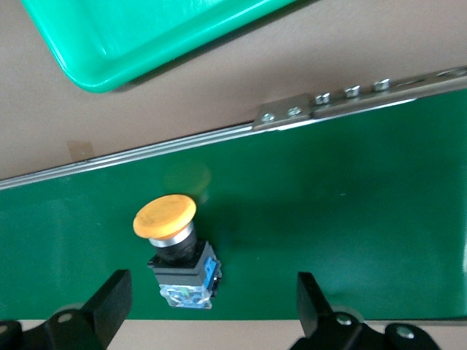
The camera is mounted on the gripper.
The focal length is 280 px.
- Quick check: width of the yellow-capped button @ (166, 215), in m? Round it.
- roughly 0.04 m
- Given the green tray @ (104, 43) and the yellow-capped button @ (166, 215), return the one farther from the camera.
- the green tray
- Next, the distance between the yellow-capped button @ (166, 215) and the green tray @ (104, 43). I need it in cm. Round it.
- roughly 15 cm
